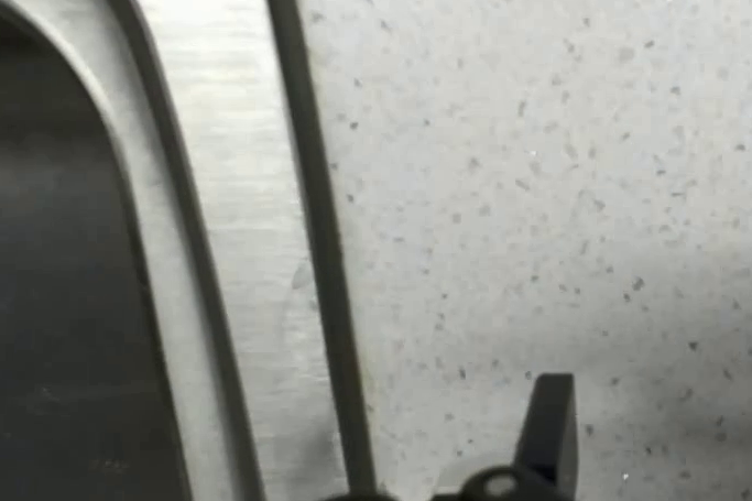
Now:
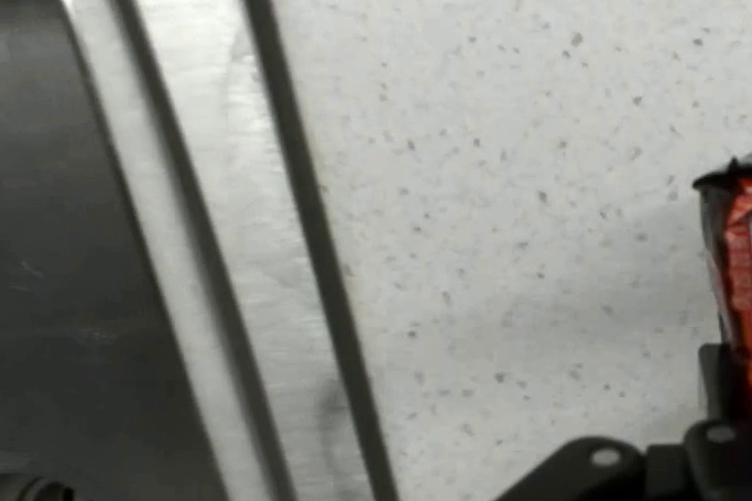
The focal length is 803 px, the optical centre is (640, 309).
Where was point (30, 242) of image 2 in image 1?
[52, 369]
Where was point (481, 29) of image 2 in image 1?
[544, 270]
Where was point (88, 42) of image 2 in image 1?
[150, 256]
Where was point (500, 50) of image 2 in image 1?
[561, 290]
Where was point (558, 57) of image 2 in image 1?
[618, 301]
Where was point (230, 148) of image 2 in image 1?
[281, 368]
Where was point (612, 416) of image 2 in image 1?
out of view
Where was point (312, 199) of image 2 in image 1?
[356, 418]
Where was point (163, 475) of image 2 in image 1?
out of view
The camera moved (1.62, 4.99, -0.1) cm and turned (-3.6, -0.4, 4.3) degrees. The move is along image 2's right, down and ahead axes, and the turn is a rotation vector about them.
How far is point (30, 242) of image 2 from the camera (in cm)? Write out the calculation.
Same point in image 1: (52, 369)
Lens distortion: small
Corrected for the turn = (52, 369) rotated by (3.6, 0.4, -4.3) degrees = (67, 362)
Shift in y = 362 - 242 = 120 px
Pixels from centre = 362 - 309 = 53 px
Depth = (focal length * move down - pixels from centre * move ahead) / shift = (803 * 4.99 - 53 * (-0.1)) / 120 = (4006.97 - (-5.3)) / 120 = 4012.27 / 120 = 33.4 cm
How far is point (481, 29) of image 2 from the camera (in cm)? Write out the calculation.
Same point in image 1: (544, 270)
Lens distortion: small
Corrected for the turn = (544, 270) rotated by (3.6, 0.4, -4.3) degrees = (545, 226)
Shift in y = 226 - 29 = 197 px
Pixels from centre = 226 - 309 = -83 px
Depth = (focal length * move down - pixels from centre * move ahead) / shift = (803 * 4.99 - (-83) * (-0.1)) / 197 = (4006.97 - 8.3) / 197 = 3998.67 / 197 = 20.3 cm
